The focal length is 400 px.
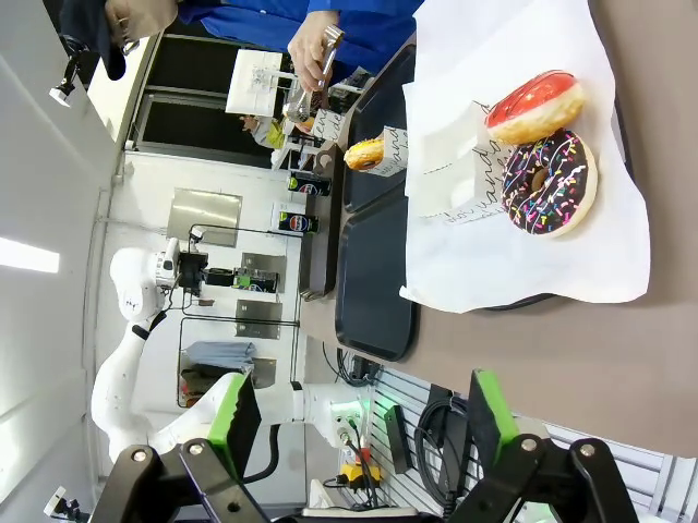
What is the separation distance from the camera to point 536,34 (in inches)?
12.24

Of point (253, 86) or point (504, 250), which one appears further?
point (253, 86)

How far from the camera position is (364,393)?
1.030 metres

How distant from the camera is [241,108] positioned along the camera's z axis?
8.891ft

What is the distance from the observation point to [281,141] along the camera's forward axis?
318.0 centimetres

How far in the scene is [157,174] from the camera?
12.571 ft

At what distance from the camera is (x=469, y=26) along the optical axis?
1.359ft

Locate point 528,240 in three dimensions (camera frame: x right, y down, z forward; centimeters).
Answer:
(16.5, -2.7, 33.9)

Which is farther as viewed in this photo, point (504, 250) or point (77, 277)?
point (77, 277)

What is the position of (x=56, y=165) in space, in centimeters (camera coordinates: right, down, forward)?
(-226.2, -80.4, 237.2)

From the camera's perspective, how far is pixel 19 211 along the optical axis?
198.1cm

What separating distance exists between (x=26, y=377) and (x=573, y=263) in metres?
3.261

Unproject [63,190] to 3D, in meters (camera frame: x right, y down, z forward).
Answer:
(-2.318, -0.642, 2.567)

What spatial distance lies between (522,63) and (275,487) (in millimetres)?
4231

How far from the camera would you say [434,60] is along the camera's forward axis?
0.481 meters

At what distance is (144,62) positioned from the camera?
137.06 inches

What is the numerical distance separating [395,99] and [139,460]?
27.95 inches

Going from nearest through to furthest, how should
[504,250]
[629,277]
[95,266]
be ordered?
[629,277] < [504,250] < [95,266]

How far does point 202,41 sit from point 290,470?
4961mm

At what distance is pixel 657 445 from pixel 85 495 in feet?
14.698

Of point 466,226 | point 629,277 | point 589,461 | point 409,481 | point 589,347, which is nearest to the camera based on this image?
point 589,461

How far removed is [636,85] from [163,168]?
4.363 m

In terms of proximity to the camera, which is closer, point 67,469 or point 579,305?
point 579,305
